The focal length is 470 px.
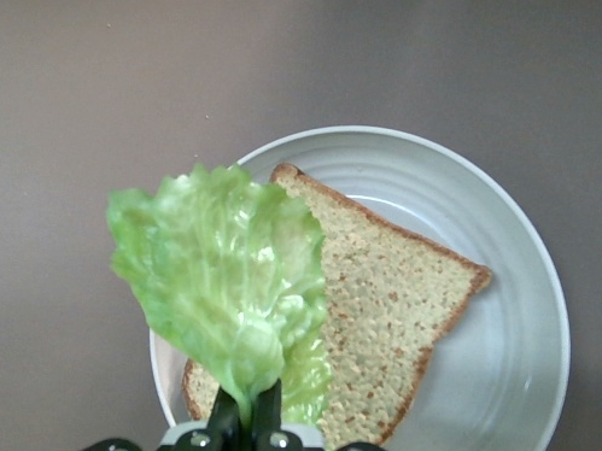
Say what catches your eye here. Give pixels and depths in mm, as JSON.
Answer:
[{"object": "bread", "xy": [389, 308], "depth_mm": 218}, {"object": "lettuce leaf", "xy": [221, 271], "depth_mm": 144}]

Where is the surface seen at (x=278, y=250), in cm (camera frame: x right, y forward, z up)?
(-0.8, 15.4, -0.8)

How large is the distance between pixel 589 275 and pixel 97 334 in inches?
10.81

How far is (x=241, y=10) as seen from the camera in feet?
0.967

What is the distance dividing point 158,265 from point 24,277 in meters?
0.220

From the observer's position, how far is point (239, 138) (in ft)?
0.921

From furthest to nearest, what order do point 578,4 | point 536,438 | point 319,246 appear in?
point 578,4 > point 536,438 > point 319,246

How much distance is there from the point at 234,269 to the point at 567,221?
170 mm

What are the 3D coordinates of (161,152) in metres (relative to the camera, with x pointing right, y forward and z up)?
(-0.089, 0.294, 0.046)

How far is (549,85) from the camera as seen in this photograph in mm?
239

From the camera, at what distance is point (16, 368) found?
0.980 ft

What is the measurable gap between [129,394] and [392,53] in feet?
0.824

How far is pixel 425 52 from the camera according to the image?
0.850 ft

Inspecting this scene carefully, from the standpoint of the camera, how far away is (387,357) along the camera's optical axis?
0.215m

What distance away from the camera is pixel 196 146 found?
0.944 feet

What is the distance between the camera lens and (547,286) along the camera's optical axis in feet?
0.662

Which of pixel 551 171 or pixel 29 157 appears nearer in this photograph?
pixel 551 171

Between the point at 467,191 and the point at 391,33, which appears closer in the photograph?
the point at 467,191
